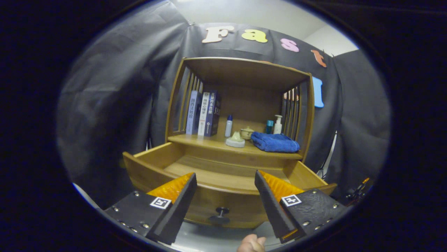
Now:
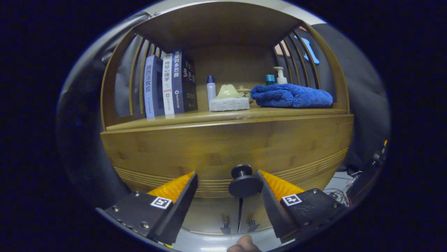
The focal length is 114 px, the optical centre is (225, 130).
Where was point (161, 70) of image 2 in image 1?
[200, 103]
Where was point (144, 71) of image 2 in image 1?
[190, 101]
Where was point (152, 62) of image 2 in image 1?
[195, 96]
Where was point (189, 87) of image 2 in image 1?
[215, 120]
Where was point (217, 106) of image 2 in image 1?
[229, 144]
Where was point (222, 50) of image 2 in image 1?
[244, 92]
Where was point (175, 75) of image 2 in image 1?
[209, 112]
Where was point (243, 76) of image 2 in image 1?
[253, 116]
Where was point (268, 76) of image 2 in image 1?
[269, 122]
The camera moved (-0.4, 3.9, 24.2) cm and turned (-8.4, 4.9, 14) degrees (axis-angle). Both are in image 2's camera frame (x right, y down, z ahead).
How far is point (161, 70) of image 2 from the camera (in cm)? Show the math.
In image 1: (200, 103)
Lens distortion: too large to triangulate
Estimated depth ≈ 29.8 cm
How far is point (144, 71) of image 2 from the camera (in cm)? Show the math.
In image 1: (190, 101)
Lens distortion: too large to triangulate
Estimated depth ≈ 25.1 cm
